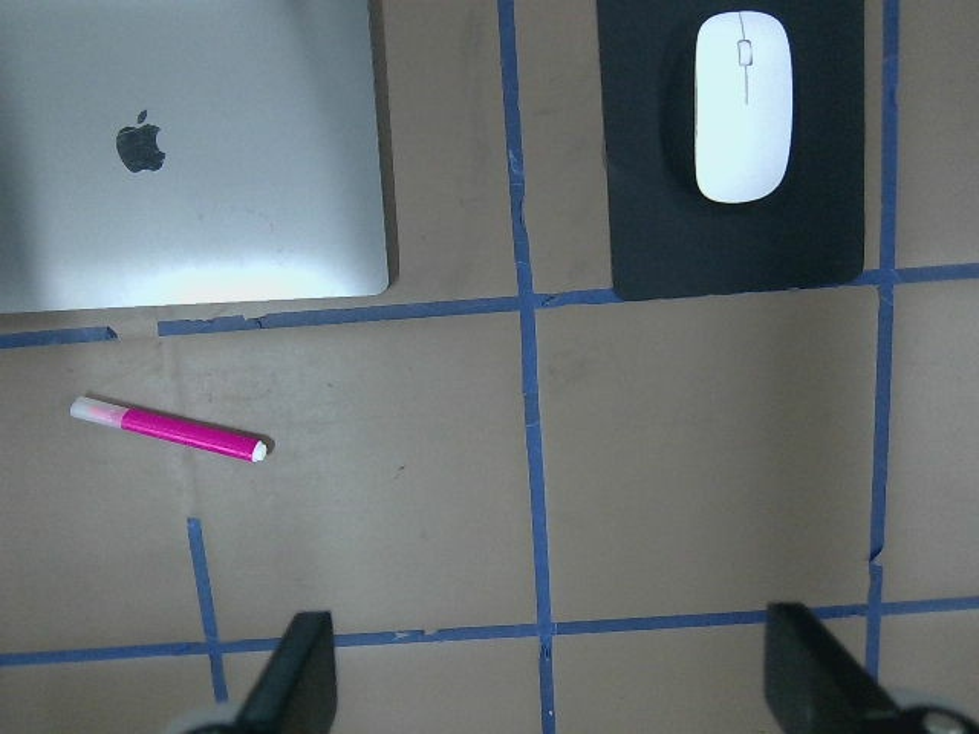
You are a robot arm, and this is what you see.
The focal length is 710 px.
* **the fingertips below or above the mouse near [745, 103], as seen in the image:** below
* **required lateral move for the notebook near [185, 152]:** left
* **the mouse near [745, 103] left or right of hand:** right
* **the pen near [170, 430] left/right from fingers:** left by 23.4 centimetres
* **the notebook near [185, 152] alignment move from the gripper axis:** left by 20.9 centimetres, up by 16.2 centimetres
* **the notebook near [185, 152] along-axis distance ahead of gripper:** 31.4 centimetres
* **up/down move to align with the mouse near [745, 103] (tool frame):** up by 18.5 centimetres
